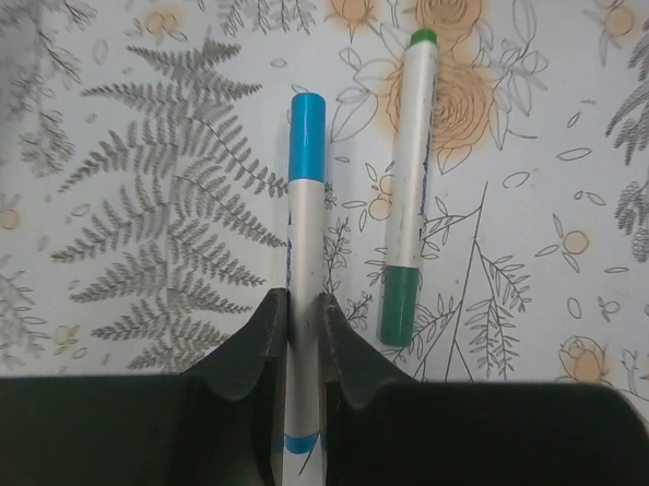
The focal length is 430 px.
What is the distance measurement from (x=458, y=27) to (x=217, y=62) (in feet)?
0.328

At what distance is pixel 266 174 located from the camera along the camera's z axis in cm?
17.6

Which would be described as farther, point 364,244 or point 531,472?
point 364,244

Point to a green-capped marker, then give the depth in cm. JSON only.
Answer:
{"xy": [408, 191], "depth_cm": 16.3}

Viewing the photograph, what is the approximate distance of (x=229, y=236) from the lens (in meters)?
0.176

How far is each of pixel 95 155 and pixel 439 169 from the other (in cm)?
14.5

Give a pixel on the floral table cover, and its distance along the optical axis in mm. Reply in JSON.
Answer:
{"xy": [129, 202], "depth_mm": 178}

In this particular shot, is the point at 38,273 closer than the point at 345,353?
No

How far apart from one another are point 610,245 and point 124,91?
208mm

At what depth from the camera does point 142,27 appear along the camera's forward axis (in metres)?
0.181

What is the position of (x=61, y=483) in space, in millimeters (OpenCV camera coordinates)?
(-18, 16, 28)

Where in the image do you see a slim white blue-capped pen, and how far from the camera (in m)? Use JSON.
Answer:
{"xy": [306, 202], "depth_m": 0.145}

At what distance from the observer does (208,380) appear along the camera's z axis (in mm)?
72

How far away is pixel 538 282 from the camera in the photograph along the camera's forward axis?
0.558 ft

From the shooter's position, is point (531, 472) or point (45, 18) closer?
point (531, 472)

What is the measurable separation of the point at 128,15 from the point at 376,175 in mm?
128

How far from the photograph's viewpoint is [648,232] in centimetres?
17.0

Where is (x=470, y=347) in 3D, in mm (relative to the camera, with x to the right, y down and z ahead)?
(57, 41, 170)

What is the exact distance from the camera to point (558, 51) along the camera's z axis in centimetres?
17.4

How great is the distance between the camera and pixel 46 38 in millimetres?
183
